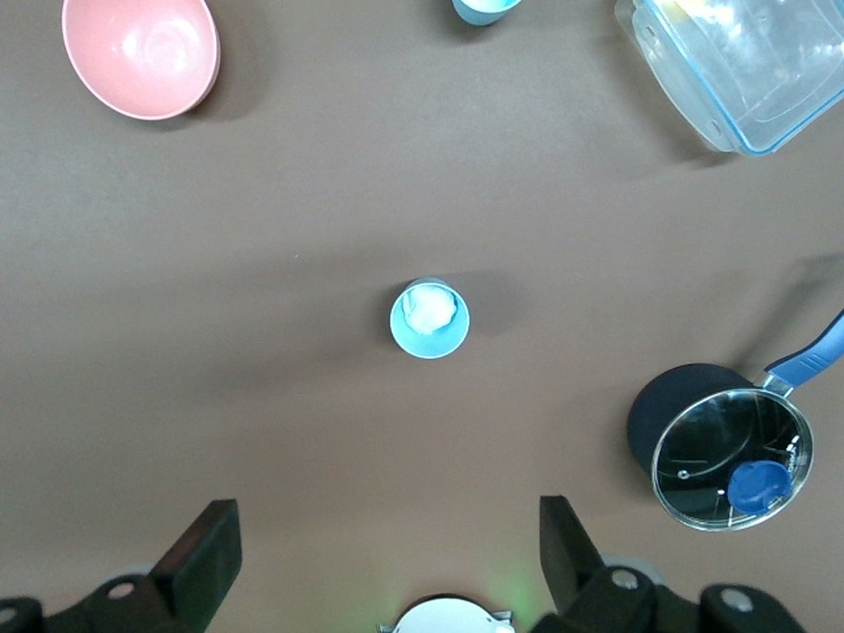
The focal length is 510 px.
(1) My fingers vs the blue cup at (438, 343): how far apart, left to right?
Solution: 1.1 inches to the right
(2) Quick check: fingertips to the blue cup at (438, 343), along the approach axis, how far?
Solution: 15.1 inches
